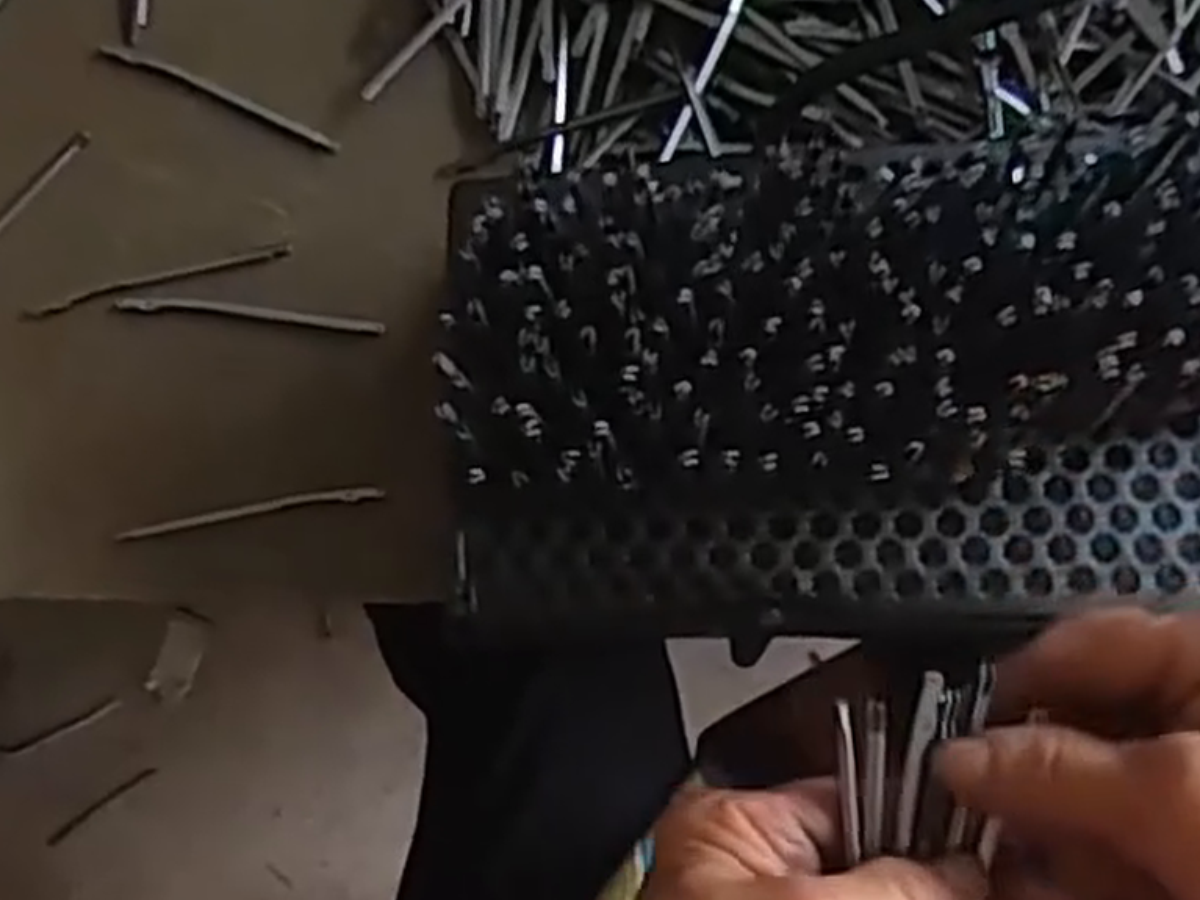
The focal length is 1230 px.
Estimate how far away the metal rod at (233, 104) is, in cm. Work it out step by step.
Edges: (102, 45), (339, 148)
Actual span: about 10.3 cm
Span in the image = sqrt((339 - 102)^2 + (148 - 45)^2) = 258 px
Distance = focal length * actual span / span in the image = 1230 * 10.3 / 258 = 49.1 cm
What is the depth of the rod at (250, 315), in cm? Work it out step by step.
Edges: (114, 302), (385, 327)
Actual span: about 10.6 cm
Span in the image = sqrt((385 - 114)^2 + (327 - 302)^2) = 272 px
Distance = focal length * actual span / span in the image = 1230 * 10.6 / 272 = 47.9 cm
